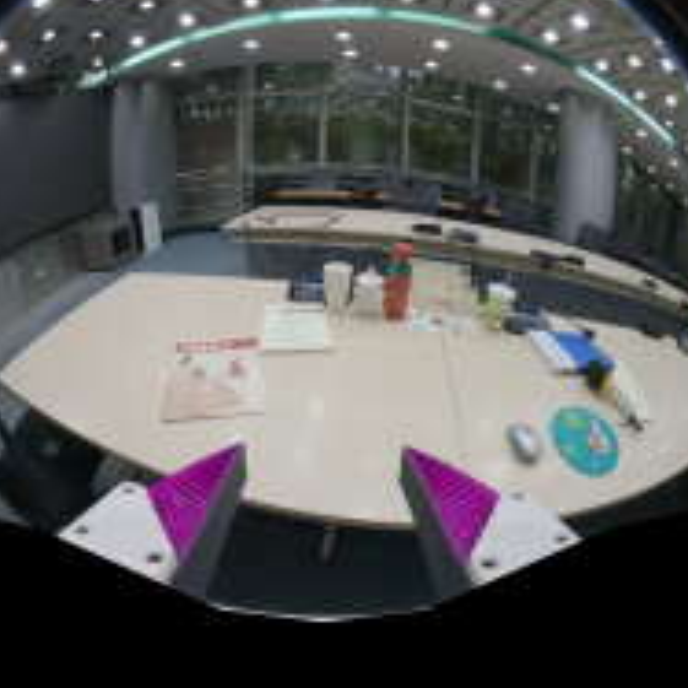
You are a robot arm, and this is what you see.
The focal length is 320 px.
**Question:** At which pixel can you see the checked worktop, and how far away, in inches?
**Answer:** I can't see the checked worktop here.

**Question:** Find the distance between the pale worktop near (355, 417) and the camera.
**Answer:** 24.1 inches

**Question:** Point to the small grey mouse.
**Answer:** (527, 443)

